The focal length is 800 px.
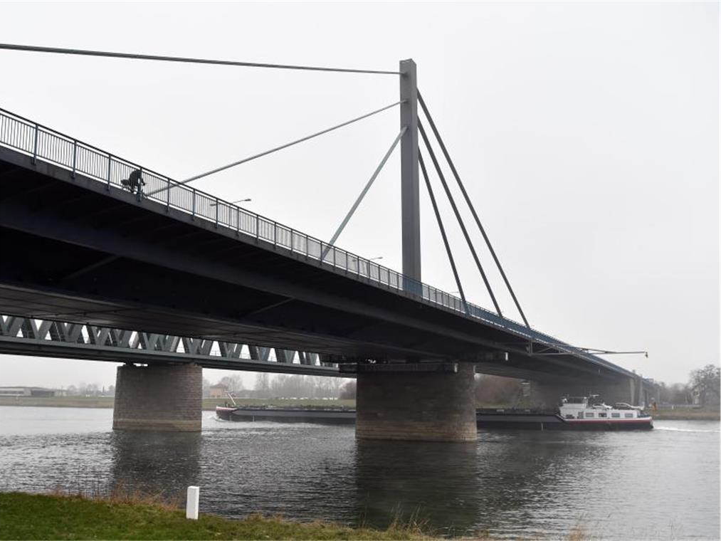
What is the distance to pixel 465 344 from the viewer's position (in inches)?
2574

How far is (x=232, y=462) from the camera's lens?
47.6m

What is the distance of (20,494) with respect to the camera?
22.1 meters

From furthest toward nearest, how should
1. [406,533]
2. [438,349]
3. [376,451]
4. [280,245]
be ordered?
[438,349] → [376,451] → [280,245] → [406,533]

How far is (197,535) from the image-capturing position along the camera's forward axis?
56.9ft

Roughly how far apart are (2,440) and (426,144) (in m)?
41.3

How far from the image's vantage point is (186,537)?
55.9 ft

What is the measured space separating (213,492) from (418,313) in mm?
22569

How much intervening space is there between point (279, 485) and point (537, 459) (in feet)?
78.0

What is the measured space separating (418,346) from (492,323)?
5.81 metres

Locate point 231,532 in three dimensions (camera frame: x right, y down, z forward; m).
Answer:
(-2.86, 5.82, 17.83)

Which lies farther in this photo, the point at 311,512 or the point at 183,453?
the point at 183,453

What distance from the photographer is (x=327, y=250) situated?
122 ft

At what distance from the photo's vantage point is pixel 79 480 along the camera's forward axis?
119ft

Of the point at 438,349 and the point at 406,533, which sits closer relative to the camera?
the point at 406,533

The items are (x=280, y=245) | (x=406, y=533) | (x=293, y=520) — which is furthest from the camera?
(x=280, y=245)

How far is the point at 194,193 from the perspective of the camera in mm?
28529

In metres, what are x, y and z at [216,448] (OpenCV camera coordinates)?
(-10.93, 13.50, 61.09)

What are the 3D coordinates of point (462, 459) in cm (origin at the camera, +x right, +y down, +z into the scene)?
(644, 1187, 5047)

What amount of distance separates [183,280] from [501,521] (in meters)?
15.9

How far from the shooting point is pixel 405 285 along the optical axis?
46.1 meters

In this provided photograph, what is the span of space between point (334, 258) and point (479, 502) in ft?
43.2
